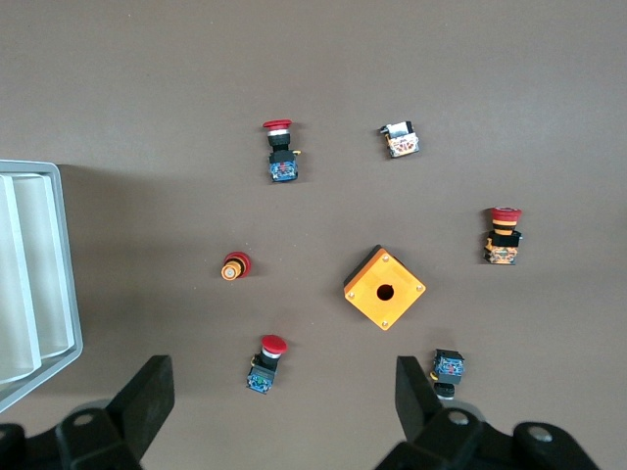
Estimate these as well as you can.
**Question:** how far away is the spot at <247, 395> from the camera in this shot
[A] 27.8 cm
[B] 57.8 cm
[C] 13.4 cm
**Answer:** B

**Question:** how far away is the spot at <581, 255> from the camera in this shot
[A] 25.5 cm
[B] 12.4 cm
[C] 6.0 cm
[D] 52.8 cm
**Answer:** D

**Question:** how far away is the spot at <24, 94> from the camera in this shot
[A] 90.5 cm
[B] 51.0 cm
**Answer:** B

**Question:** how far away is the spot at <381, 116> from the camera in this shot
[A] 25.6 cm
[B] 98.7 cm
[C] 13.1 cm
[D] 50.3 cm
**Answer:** D

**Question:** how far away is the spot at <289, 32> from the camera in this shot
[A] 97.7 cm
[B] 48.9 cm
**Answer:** B

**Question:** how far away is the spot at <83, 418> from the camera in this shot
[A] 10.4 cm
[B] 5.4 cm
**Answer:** A

